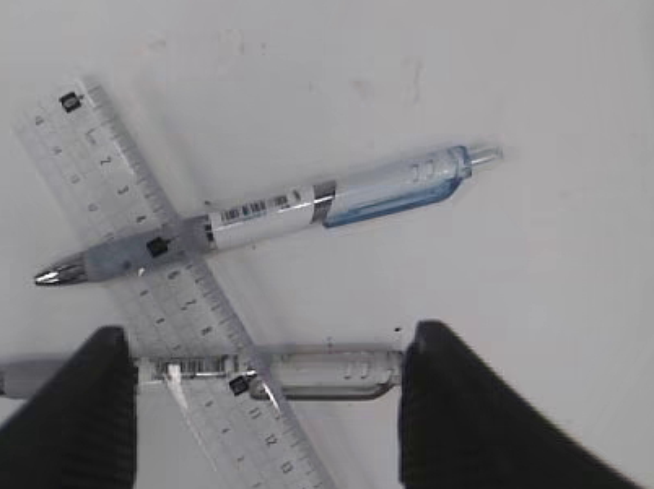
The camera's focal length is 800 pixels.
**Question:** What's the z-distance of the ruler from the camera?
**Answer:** 23.8 cm

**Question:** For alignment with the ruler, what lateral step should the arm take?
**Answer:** left 5.4 cm

